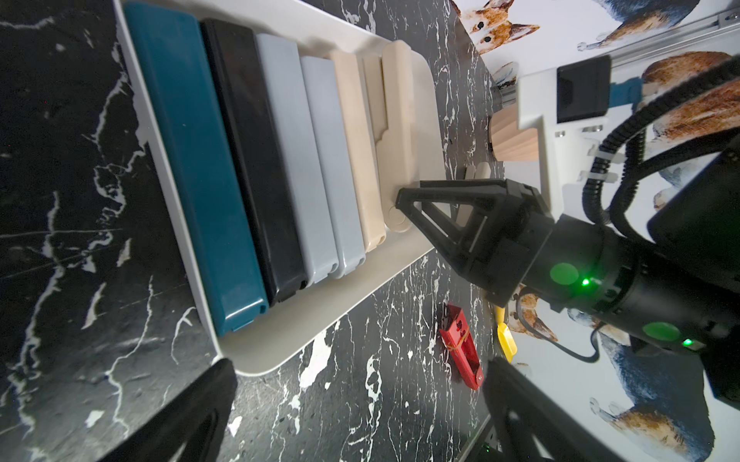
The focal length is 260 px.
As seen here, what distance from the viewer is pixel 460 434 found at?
41.4 centimetres

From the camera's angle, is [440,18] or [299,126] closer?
[299,126]

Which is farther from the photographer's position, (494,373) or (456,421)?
(456,421)

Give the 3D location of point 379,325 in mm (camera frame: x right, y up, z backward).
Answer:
(18, -95, -264)

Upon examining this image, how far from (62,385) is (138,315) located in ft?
0.11

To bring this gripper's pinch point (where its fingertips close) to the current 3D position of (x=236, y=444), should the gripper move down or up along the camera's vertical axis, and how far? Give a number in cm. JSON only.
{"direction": "down", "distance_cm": 7.4}

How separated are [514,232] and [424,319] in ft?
0.66

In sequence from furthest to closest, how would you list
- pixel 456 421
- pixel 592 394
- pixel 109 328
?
pixel 592 394, pixel 456 421, pixel 109 328

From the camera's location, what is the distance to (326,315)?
16.7 centimetres

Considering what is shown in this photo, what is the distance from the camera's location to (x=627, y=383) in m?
0.54

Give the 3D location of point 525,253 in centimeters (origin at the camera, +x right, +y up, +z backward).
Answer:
(9.8, -1.6, -15.5)

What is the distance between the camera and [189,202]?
0.11m

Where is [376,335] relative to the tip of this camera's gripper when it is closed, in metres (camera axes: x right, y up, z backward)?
(0.014, -0.053, -0.164)

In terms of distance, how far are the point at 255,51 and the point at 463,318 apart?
0.37 m

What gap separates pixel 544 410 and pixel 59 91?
0.21 meters

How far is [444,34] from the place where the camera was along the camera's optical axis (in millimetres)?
412

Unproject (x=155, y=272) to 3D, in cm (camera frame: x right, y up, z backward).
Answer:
(-10.4, -2.2, -13.0)

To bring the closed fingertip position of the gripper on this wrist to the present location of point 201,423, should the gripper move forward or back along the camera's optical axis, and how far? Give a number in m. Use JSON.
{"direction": "back", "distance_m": 0.021}

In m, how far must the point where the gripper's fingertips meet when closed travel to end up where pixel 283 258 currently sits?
0.07

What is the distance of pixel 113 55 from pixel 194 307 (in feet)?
0.40

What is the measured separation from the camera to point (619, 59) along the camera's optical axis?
561 mm

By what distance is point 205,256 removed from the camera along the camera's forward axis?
0.381ft

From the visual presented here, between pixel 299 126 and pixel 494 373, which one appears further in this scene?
pixel 299 126

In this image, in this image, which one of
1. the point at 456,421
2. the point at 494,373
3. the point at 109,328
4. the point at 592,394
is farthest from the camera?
the point at 592,394

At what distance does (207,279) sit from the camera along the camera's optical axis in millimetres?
118

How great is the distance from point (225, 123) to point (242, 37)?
4.1cm

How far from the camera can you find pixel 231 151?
0.13 m
